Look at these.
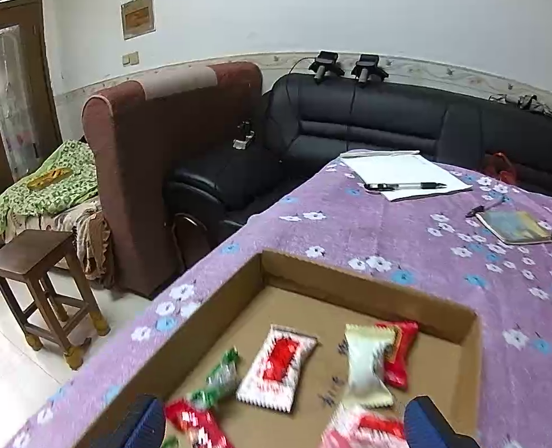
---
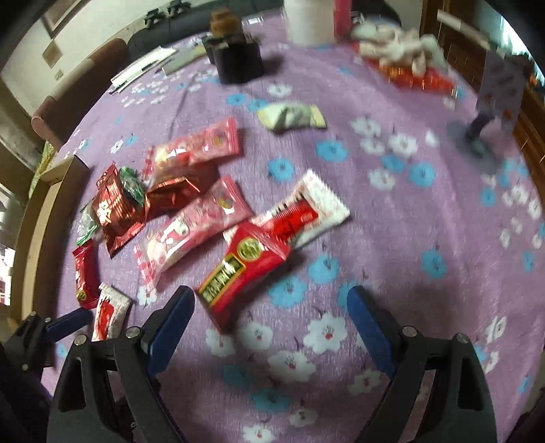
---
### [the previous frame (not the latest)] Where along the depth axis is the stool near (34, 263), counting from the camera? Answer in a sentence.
The camera sees the stool near (34, 263) at a depth of 97 centimeters.

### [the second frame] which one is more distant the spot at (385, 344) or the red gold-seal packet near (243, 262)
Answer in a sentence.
Between the spot at (385, 344) and the red gold-seal packet near (243, 262), the one lying at greater depth is the red gold-seal packet near (243, 262).

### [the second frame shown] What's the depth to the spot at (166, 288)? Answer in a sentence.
The estimated depth of the spot at (166, 288) from the camera is 13 centimeters.

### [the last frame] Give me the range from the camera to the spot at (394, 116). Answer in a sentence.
Seen from the camera, the spot at (394, 116) lies at a depth of 15 centimeters.

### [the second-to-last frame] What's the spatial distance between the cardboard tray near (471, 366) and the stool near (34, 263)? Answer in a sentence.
As the crow flies, the cardboard tray near (471, 366) to the stool near (34, 263) is 122 centimeters.

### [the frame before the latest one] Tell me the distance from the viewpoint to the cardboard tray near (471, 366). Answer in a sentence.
The distance from the camera to the cardboard tray near (471, 366) is 21 centimeters.

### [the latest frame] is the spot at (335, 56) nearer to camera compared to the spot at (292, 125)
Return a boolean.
false

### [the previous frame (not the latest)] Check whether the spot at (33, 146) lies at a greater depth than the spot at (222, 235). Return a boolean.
true

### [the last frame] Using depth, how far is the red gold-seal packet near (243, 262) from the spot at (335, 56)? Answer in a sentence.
A string stretched from the red gold-seal packet near (243, 262) to the spot at (335, 56) would measure 31 centimeters.

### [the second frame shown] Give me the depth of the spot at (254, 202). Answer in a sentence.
Measured from the camera, the spot at (254, 202) is 15 centimeters away.

